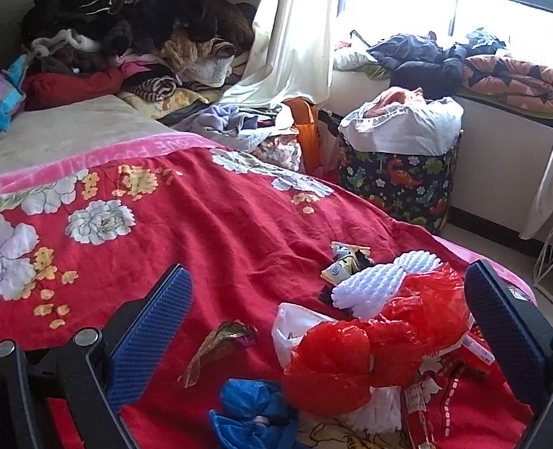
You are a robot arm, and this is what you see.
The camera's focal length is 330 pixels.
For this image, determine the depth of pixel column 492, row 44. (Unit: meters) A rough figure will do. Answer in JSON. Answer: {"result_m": 1.19}
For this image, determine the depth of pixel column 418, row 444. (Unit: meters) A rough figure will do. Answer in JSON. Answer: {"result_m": 0.18}
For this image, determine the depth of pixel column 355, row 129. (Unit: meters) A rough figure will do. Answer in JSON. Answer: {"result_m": 1.19}
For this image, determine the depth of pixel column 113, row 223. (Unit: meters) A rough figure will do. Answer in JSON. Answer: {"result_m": 0.43}
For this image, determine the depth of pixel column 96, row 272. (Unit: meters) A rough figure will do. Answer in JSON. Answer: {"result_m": 0.34}
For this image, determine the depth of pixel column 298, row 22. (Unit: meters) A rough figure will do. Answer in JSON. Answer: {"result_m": 1.54}
